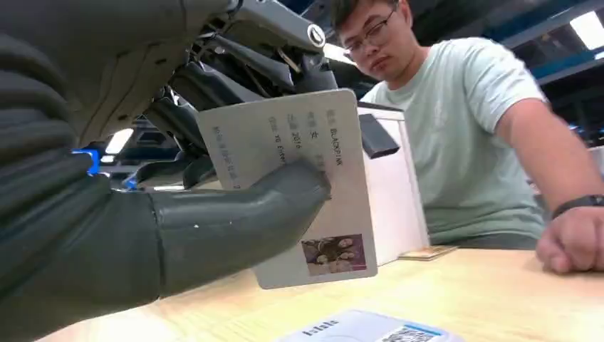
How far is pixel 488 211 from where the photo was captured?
0.695m

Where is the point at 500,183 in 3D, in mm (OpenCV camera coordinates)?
(445, 23, 686)

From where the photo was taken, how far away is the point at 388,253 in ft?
1.550

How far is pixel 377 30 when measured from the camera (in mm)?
635

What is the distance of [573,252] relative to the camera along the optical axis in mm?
304

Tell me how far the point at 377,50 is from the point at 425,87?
0.140 metres

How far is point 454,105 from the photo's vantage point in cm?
65.5

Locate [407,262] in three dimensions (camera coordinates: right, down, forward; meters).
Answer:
(0.160, 0.135, 0.466)

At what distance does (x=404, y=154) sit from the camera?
54.2cm

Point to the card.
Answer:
(345, 198)

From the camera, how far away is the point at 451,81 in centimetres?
65.4

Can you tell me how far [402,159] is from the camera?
0.536 meters
